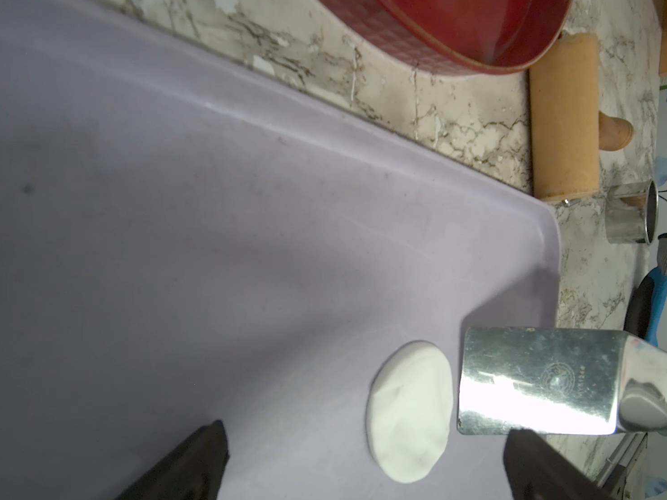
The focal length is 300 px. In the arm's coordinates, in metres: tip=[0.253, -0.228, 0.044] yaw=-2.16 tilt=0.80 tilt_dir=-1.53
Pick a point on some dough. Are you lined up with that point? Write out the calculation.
Dough: pixel (408, 414)
Spot straight below the gripper: (312, 405)
Offset right in the picture ≈ 0.054 m
Offset up in the picture ≈ -0.020 m
Picture right, in the arm's axes = (cos(yaw), sin(yaw)) = (cos(-2.16), sin(-2.16)) = (-0.556, -0.831)
Picture up, in the arm's axes = (-sin(yaw), cos(yaw)) = (0.831, -0.556)
Move = offset right × picture right + offset up × picture up = 0.054 × (-0.556, -0.831) + (-0.020) × (0.831, -0.556) = (-0.047, -0.034) m
Goal = tip + move = (0.253, -0.228) + (-0.047, -0.034) = (0.206, -0.262) m
Distance to move = √((-0.047)² + (-0.034)²) = 0.058 m
Lined up (within 0.02 m)? 0.058 ≥ 0.02, so no
